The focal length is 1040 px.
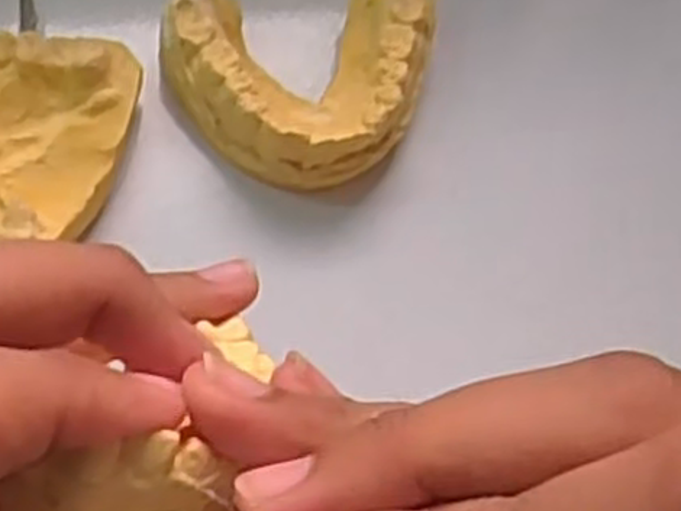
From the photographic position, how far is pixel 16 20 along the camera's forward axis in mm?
278

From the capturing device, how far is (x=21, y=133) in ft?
0.848

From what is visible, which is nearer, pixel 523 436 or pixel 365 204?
pixel 523 436

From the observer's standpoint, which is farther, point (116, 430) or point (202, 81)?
point (202, 81)

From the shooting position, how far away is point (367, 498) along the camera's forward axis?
13.0cm

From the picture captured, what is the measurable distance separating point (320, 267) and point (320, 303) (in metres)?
0.010

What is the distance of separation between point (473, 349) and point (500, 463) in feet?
0.464

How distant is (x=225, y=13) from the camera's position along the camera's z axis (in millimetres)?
270

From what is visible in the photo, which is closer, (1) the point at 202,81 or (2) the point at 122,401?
(2) the point at 122,401

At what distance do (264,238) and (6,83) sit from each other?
0.078 meters

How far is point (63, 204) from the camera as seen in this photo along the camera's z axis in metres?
0.249

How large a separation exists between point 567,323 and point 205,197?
3.84 inches

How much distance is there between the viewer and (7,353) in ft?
0.406

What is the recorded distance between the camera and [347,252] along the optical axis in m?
0.273

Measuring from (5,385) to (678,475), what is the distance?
2.91 inches

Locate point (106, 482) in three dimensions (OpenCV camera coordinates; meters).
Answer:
(-0.031, 0.030, 0.135)

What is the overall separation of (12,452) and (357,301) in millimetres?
155

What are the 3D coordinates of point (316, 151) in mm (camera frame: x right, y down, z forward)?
(-6, -26, 260)

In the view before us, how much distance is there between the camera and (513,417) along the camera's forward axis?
0.130m

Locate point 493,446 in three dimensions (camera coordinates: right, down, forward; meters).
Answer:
(0.018, 0.023, 0.128)

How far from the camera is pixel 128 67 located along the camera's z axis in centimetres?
26.2
